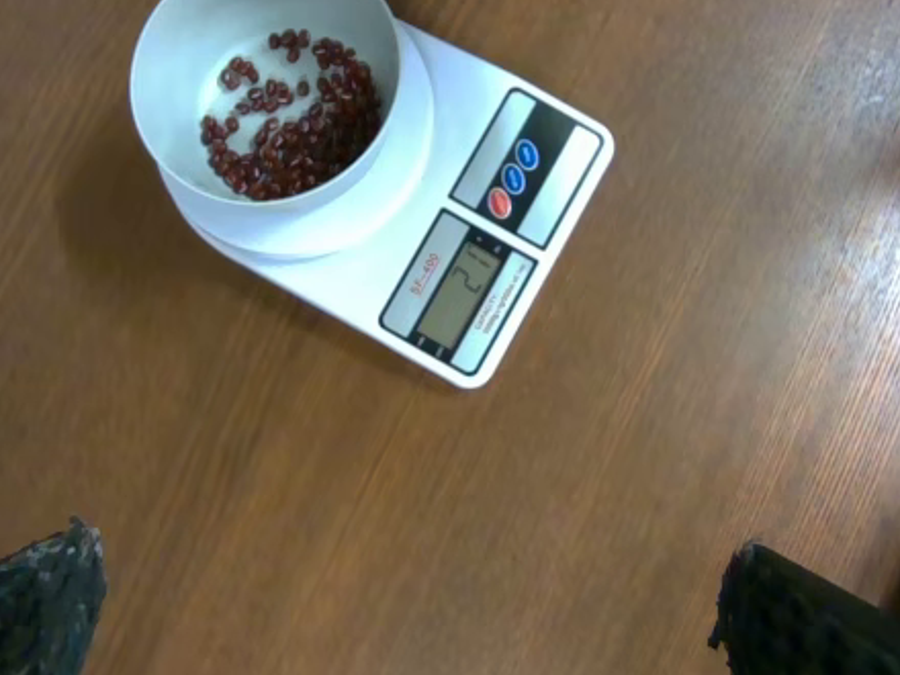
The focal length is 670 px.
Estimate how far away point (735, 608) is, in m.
0.096
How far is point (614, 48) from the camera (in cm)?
36.4
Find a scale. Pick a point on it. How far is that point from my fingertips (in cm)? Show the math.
Where the fingertips would meet: at (415, 576), depth ~ 9.5 cm
Scale: at (428, 268), depth ~ 33.3 cm
Ahead = object depth - fingertip depth = 33.3 - 9.5 = 23.8 cm
Right of the fingertips ~ 0.4 cm
Down from the fingertips ~ -7.0 cm
Total distance = sqrt(ahead**2 + right**2 + down**2) = sqrt(23.8**2 + 0.4**2 + (-7.0)**2) = 24.8 cm
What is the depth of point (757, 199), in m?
0.346
